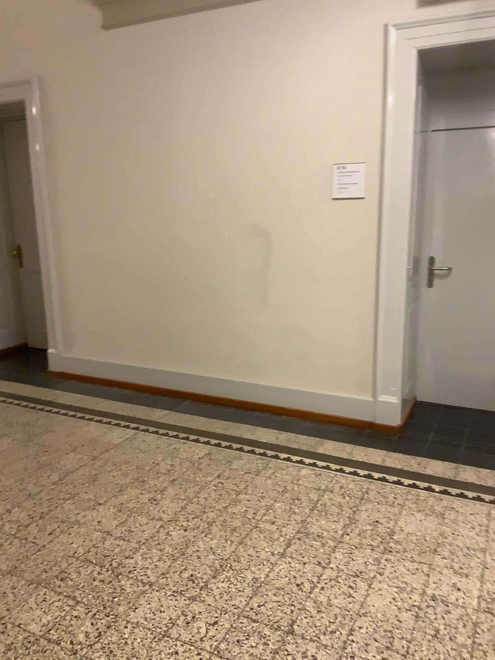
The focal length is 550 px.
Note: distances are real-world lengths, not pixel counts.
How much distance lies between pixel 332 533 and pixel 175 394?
2.10 meters

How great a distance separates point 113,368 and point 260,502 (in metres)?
2.24

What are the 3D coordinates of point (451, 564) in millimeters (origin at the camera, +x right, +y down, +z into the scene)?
(867, 1024, 2322)

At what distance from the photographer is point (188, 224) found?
161 inches

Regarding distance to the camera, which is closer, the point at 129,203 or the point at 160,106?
the point at 160,106

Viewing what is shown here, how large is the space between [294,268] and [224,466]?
142 cm

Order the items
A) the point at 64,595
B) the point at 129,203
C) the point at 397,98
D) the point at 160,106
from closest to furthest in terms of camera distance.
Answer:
the point at 64,595, the point at 397,98, the point at 160,106, the point at 129,203

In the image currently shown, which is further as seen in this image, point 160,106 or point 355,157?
point 160,106

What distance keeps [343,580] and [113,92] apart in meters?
3.67

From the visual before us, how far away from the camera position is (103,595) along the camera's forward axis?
2.18 meters

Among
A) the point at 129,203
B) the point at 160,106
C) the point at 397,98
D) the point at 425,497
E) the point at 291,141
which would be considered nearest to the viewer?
the point at 425,497

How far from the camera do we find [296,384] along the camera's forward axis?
3945 mm

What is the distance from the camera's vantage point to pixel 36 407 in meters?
4.21

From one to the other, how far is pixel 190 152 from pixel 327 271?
1.32m

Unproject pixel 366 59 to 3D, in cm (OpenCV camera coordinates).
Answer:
(72, -158, 329)

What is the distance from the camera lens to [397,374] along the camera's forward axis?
11.8 feet

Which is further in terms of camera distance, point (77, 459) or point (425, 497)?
point (77, 459)

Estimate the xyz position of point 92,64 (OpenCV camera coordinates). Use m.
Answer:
(-1.17, -1.97, 4.19)

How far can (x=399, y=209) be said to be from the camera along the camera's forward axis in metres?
3.38

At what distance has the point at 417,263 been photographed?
151 inches

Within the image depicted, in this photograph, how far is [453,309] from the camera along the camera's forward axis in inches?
156

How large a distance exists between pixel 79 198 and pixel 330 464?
115 inches

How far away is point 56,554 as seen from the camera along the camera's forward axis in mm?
2436
